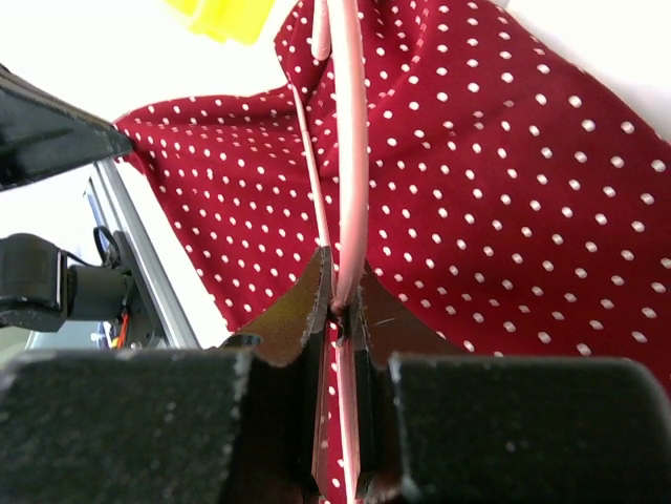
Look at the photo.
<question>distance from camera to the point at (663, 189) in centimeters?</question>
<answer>The camera is 15.7 cm from the point at (663, 189).</answer>
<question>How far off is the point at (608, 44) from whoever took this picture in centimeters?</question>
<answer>19.6 cm or so.</answer>
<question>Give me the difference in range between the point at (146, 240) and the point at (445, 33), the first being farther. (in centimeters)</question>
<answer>It's 27.9 cm deeper.</answer>
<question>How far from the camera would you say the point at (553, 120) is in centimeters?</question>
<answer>18.0 cm or so.</answer>
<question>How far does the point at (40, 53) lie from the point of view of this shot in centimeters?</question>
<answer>I'd say 55.4 cm.</answer>
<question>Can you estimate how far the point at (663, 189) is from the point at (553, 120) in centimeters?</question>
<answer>Around 5.2 cm.</answer>
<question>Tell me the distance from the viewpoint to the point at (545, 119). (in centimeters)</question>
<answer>Maybe 18.1 cm.</answer>
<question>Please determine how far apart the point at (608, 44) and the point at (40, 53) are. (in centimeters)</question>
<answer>Just about 65.7 cm.</answer>
